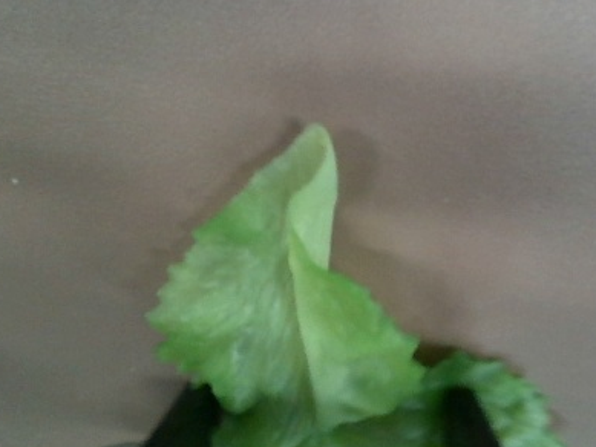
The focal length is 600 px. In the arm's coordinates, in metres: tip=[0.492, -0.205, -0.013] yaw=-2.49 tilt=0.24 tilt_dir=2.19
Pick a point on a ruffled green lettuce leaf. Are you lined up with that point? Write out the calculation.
Ruffled green lettuce leaf: at (317, 418)
Spot straight below the gripper: (335, 412)
Error right in the picture ≈ -0.002 m
Error up in the picture ≈ 0.020 m
Picture right, in the arm's axes = (cos(yaw), sin(yaw)) = (cos(-2.49), sin(-2.49)) = (-0.795, -0.606)
Picture up, in the arm's axes = (-sin(yaw), cos(yaw)) = (0.606, -0.795)
Move = error right × picture right + error up × picture up = -0.002 × (-0.795, -0.606) + 0.020 × (0.606, -0.795) = (0.014, -0.015) m
Goal = tip + move = (0.492, -0.205) + (0.014, -0.015) = (0.506, -0.220) m
Length of the move = √(0.014² + (-0.015)²) = 0.021 m
Lined up (within 0.02 m)? 0.021 ≥ 0.02, so no
